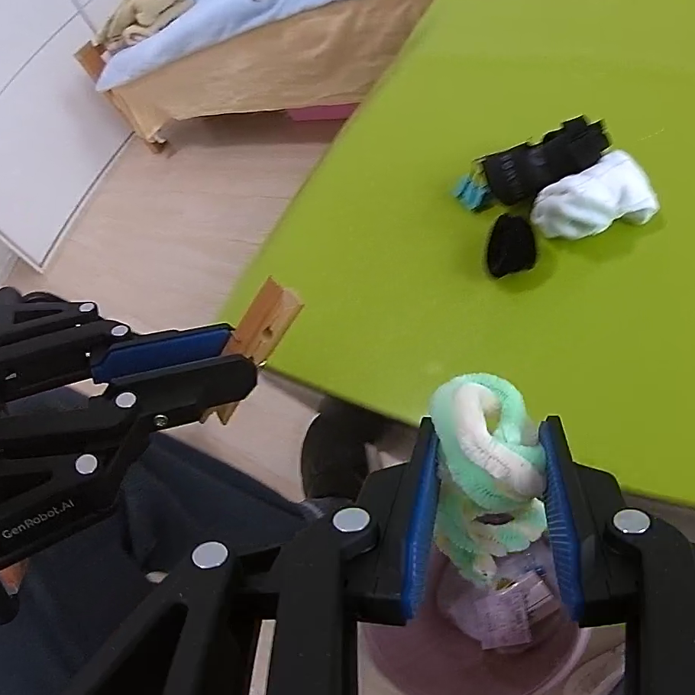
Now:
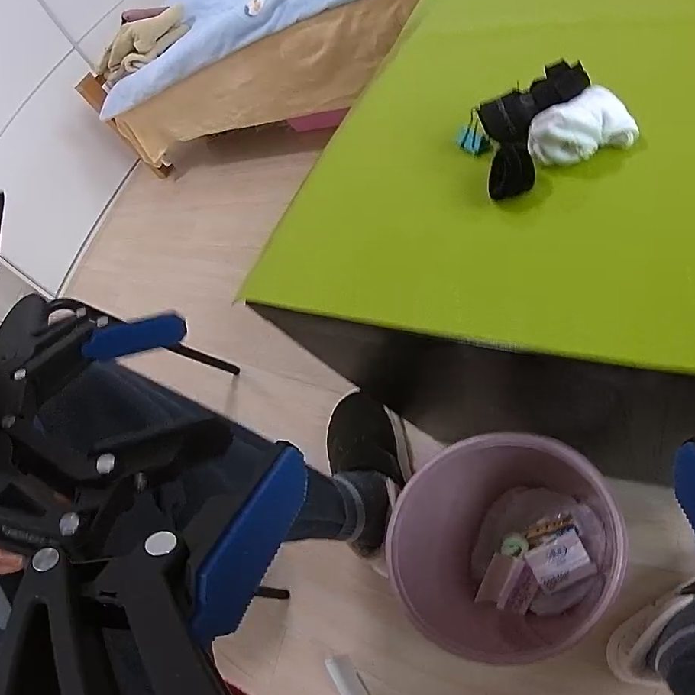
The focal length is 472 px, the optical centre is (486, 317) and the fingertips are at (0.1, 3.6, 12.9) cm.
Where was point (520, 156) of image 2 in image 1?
[523, 230]
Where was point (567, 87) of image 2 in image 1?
[584, 152]
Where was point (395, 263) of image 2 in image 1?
[378, 335]
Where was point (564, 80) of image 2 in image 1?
[581, 143]
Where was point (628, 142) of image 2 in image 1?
[644, 218]
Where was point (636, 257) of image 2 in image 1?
[639, 364]
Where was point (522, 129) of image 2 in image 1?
[529, 194]
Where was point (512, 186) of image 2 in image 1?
[512, 263]
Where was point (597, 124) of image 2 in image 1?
[613, 201]
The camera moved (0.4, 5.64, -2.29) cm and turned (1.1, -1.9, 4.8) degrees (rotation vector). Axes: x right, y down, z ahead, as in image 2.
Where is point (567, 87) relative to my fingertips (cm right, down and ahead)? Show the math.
Same point in image 1: (584, 152)
Lens distortion: too large to triangulate
Depth by eye: about 28.3 cm
Right of the camera: about 5.4 cm
Down from the camera: about -15.2 cm
From the fingertips = (right, down, depth) - fingertips = (5.4, -15.2, 28.3) - (0.1, 3.6, 12.9) = (5.3, -18.8, 15.4) cm
Between the fingers? no
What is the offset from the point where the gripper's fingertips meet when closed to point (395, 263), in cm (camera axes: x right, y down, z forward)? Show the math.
Same point in image 1: (378, 335)
Lens distortion: small
With the camera's turn undone = (378, 335) rotated by (-1.1, 1.9, -4.8) degrees = (396, 352)
Parallax in y = 352 - 263 = 89 px
Pixels from centre = 352 - 317 = 35 px
Depth = (focal length * move down - pixels from centre * move ahead) / parallax = (472 * 5.64 - 35 * (-2.29)) / 89 = (2662.08 - (-80.15)) / 89 = 2742.23 / 89 = 30.8 cm
Right of the camera = (x - centre x) * depth / focal length = (395 - 486) * 30.8 / 472 = -5.9 cm
Down from the camera = (y - centre y) * depth / focal length = (263 - 317) * 30.8 / 472 = -3.5 cm
From the fingertips = (right, down, depth) - fingertips = (-5.9, -3.5, 30.8) - (0.1, 3.6, 12.9) = (-6.0, -7.1, 17.9) cm
Between the fingers? no
